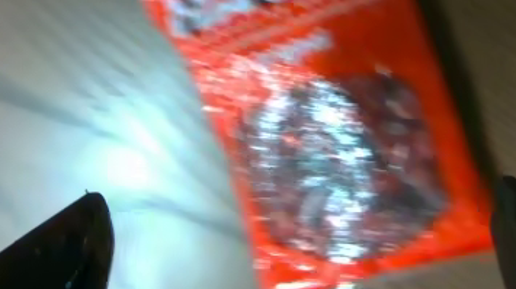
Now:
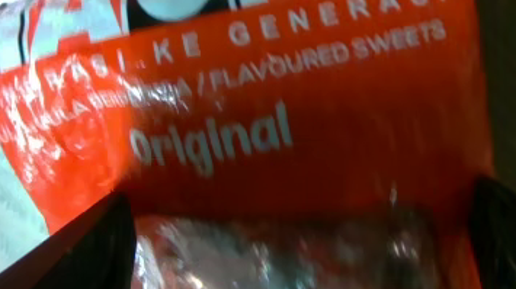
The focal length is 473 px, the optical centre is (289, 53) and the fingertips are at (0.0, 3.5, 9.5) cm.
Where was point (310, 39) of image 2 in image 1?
[332, 1]
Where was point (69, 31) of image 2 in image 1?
[226, 10]
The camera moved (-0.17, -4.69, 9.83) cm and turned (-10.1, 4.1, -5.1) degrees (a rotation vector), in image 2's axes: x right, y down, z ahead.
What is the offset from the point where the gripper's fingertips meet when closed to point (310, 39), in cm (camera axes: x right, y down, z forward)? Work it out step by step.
In image 1: (332, 1)
Lens distortion: small
With the camera's turn undone = (332, 1) rotated by (10.1, -4.1, 5.1) degrees = (307, -83)
Disparity in y = -83 − 39 = -122 px
Pixels from centre = -83 − 53 = -136 px
Depth = (focal length × move down − pixels from centre × move ahead) ÷ disparity = (473 × (-4.69) − (-136) × 9.83) ÷ (-122) = (-2218.37 − (-1336.88)) ÷ (-122) = -881.49 ÷ (-122) = 7.2 cm
Right of the camera = (x − centre x) × depth ÷ focal length = (310 − 289) × 7.2 ÷ 473 = 0.3 cm
Down from the camera = (y − centre y) × depth ÷ focal length = (39 − 53) × 7.2 ÷ 473 = -0.2 cm
From the fingertips = (right, down, depth) − fingertips = (0.3, -0.2, 7.2) − (0.0, 3.5, 9.5) = (0.3, -3.7, -2.3) cm
Between the fingers? no
